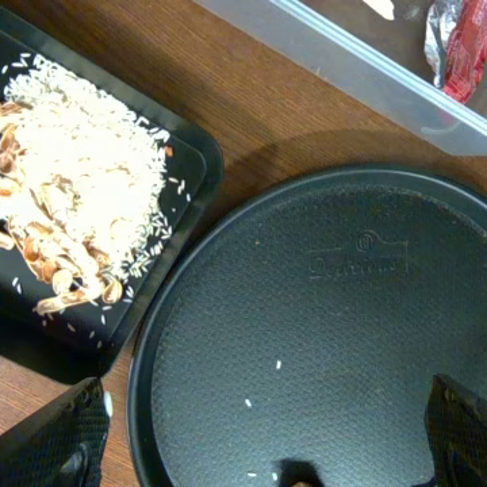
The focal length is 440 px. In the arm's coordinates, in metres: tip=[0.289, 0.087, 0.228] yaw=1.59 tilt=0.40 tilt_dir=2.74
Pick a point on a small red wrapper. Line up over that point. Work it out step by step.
Small red wrapper: at (475, 34)
Going straight down, the gripper lands at: (214, 260)
Gap right in the picture ≈ 0.186 m
Gap up in the picture ≈ 0.165 m
Picture right, in the arm's axes = (cos(yaw), sin(yaw)) = (cos(1.59), sin(1.59)) = (-0.019, 1.000)
Picture up, in the arm's axes = (-sin(yaw), cos(yaw)) = (-1.000, -0.019)
Move = gap right × picture right + gap up × picture up = 0.186 × (-0.019, 1.000) + 0.165 × (-1.000, -0.019) = (-0.169, 0.183) m
Goal = tip + move = (0.289, 0.087) + (-0.169, 0.183) = (0.120, 0.270) m
Length of the move = √((-0.169)² + 0.183²) = 0.249 m
Lined up before moving (within 0.02 m)? 0.249 ≥ 0.02, so no
